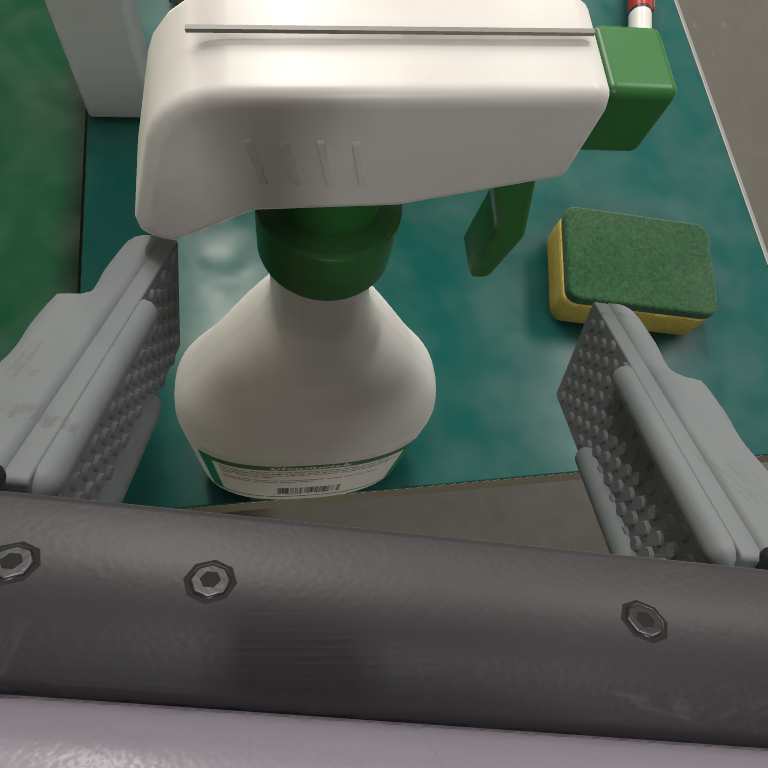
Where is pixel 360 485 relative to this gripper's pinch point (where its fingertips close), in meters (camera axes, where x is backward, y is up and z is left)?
(-0.172, -0.066, 0.012)

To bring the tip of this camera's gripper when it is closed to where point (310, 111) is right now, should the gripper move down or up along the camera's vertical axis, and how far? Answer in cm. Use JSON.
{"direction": "up", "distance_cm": 2.8}

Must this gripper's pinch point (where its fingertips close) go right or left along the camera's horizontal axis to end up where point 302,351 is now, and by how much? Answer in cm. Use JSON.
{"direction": "left", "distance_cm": 2.3}

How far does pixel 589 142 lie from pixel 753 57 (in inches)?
75.88

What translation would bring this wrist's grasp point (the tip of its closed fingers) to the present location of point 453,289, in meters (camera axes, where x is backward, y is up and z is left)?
(-0.247, 0.045, -0.044)

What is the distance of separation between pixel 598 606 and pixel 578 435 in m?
0.085

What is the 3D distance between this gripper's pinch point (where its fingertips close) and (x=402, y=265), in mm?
255

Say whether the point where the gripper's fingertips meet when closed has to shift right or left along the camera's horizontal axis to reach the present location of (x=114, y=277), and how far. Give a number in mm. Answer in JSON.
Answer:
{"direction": "left", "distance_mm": 51}

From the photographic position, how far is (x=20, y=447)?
8.3 cm

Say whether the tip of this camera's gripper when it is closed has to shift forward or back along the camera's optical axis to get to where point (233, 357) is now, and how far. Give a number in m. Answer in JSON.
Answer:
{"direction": "forward", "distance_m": 0.049}

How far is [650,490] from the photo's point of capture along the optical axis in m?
0.114

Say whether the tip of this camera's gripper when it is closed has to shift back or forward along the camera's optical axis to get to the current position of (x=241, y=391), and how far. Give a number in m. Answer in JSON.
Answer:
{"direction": "forward", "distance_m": 0.056}

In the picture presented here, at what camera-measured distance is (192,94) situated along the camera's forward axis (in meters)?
0.098

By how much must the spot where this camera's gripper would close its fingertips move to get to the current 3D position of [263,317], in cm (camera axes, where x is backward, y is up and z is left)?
(-3.2, 0.5, 3.5)

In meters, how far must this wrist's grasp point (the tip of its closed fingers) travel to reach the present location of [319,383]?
0.050

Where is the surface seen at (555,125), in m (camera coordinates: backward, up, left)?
(-0.109, 0.044, -0.029)

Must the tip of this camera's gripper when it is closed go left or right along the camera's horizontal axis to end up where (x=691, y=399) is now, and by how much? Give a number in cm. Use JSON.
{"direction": "right", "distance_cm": 5.8}

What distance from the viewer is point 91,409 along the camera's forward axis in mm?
93

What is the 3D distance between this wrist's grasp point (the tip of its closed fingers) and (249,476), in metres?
0.149
